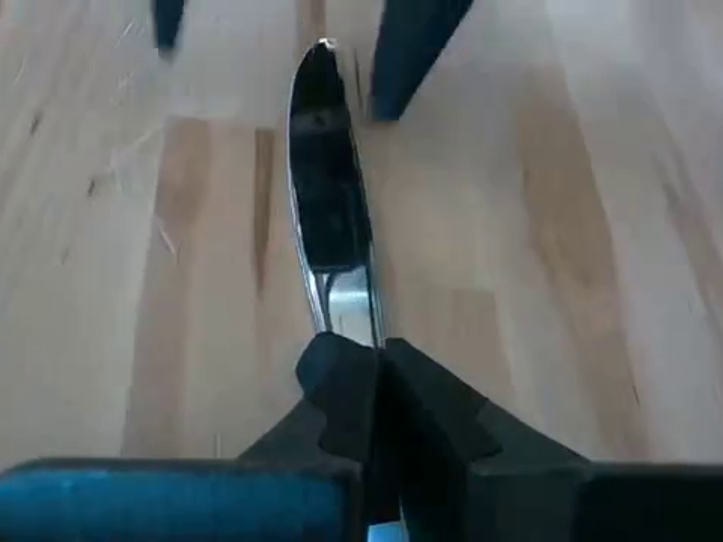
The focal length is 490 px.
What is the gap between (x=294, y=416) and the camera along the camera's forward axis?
6.8cm

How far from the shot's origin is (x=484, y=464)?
57 mm

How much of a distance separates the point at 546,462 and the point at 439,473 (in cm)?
1.5

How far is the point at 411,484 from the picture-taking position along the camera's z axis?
3.18 inches

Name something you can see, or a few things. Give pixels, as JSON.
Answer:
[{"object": "knife", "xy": [330, 211]}]

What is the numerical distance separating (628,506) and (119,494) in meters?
0.037

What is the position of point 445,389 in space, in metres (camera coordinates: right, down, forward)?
(0.013, 0.019, 0.080)

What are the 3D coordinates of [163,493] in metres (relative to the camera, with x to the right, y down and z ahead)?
(-0.014, 0.016, 0.034)

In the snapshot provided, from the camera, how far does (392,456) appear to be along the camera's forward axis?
0.294 feet

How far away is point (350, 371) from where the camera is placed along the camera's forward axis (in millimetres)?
86

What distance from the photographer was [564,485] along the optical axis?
3.9cm

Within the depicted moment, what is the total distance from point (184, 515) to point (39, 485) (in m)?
0.010

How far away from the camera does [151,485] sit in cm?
3.3

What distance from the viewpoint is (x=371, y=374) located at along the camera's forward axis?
0.086 meters
